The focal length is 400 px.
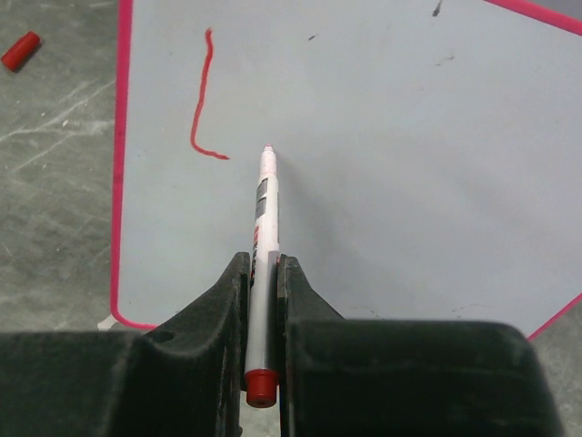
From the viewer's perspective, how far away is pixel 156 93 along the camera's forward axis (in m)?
0.204

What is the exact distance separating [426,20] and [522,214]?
173 millimetres

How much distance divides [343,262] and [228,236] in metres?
0.093

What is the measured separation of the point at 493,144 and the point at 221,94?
171 millimetres

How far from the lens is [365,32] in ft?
0.644

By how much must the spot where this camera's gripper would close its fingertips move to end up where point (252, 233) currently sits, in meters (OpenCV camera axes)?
(-0.019, -0.008, 0.126)

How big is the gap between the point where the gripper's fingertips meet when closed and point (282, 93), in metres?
0.106

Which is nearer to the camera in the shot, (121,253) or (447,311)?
(121,253)

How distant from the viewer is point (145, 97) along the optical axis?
0.205 m

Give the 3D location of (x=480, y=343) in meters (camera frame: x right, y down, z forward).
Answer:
(0.016, 0.011, 0.034)

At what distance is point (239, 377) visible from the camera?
4.05 inches

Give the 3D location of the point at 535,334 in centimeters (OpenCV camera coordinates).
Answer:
(25.9, 12.3, 42.0)

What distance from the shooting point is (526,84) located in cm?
22.5

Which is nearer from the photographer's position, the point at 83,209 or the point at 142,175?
the point at 142,175

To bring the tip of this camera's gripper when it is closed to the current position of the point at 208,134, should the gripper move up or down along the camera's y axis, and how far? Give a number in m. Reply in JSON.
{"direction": "up", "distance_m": 0.066}

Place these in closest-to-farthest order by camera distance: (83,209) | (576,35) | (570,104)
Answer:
(576,35)
(570,104)
(83,209)

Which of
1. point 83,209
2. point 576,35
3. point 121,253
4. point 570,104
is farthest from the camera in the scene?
point 83,209

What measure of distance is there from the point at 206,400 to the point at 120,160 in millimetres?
197

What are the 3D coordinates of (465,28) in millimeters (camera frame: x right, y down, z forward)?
(89, -97, 201)

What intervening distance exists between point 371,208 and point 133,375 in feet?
0.809

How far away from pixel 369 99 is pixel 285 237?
0.365 ft

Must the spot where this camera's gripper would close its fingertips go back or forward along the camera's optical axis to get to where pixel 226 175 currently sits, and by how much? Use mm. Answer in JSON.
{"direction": "forward", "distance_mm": 93}

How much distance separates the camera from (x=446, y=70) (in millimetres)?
214

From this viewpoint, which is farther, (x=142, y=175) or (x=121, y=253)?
(x=121, y=253)

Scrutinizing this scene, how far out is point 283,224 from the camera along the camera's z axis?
27.4 cm

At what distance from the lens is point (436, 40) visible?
20.3cm

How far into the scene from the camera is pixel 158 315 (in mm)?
321
